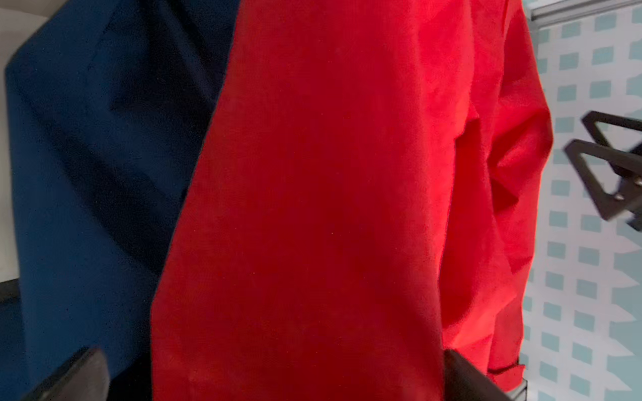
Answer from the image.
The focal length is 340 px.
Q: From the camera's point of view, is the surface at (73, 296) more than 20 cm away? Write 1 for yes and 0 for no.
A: 0
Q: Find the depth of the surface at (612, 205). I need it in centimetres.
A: 38.7 cm.
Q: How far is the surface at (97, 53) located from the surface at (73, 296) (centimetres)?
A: 9.6 cm.
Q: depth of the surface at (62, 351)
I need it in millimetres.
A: 111 mm.
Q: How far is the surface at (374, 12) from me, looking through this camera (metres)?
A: 0.083 m.
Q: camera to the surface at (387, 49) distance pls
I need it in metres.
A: 0.084 m.
